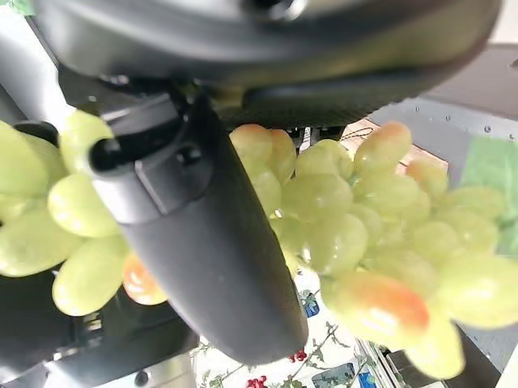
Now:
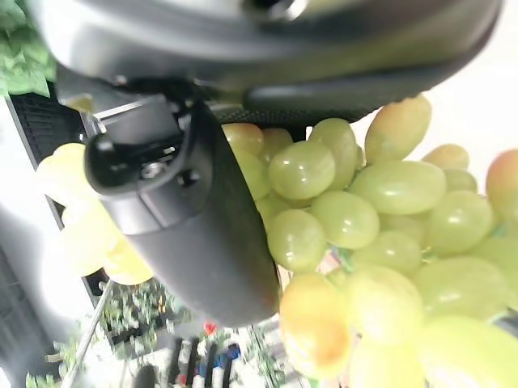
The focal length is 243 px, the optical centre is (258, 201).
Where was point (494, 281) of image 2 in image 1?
out of view
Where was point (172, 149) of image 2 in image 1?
moved
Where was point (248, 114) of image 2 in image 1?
on the gripper
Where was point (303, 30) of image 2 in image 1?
on the gripper
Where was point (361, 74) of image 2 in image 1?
on the gripper
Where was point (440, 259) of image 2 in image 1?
out of view
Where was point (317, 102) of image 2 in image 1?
on the gripper
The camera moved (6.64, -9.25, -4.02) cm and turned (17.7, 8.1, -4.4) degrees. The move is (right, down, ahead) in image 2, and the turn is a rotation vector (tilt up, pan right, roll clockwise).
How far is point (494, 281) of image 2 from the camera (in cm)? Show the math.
Match in image 1: out of view, so can't triangulate
Estimated depth ≈ 8.1 cm
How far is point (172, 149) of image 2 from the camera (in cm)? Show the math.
Match in image 1: it moved, so can't triangulate
Estimated depth ≈ 5.7 cm
